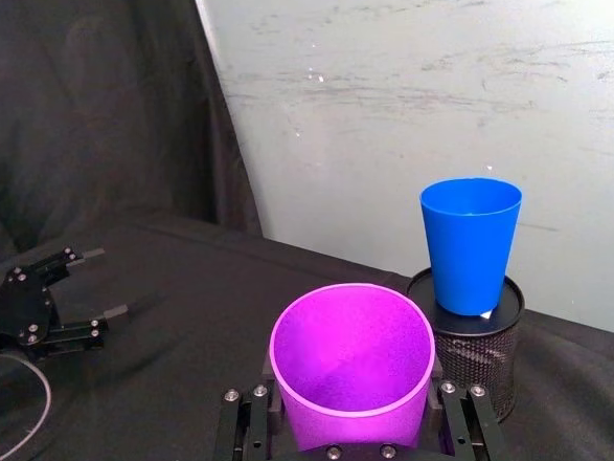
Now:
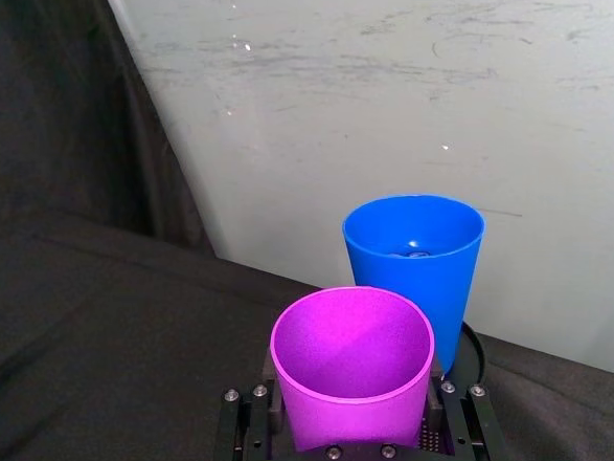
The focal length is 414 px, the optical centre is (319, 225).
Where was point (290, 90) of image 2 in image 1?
[354, 115]
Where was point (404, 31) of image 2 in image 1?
[458, 69]
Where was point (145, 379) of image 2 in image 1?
[240, 326]
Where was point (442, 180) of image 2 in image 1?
hidden
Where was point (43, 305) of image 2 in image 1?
[148, 273]
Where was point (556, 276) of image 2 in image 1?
[588, 287]
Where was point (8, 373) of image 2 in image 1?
[129, 317]
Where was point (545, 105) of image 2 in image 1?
[578, 132]
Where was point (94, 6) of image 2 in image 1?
[195, 42]
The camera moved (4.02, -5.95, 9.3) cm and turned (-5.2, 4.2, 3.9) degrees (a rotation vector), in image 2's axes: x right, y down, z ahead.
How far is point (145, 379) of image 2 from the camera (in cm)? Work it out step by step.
In image 1: (240, 326)
Lens distortion: small
Without the rotation = (240, 326) rotated by (5.2, -4.2, -3.9) degrees = (216, 294)
Shift in y = 294 − 379 = -85 px
Pixels from centre = 294 − 225 = 69 px
Depth = (focal length × move down − pixels from centre × move ahead) / shift = (414 × (-5.95) − 69 × 9.3) / (-85) = (-2463.3 − 641.7) / (-85) = -3105 / (-85) = 36.5 cm
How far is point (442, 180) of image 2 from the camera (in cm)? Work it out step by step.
In image 1: hidden, so can't triangulate
Depth ≈ 58.1 cm
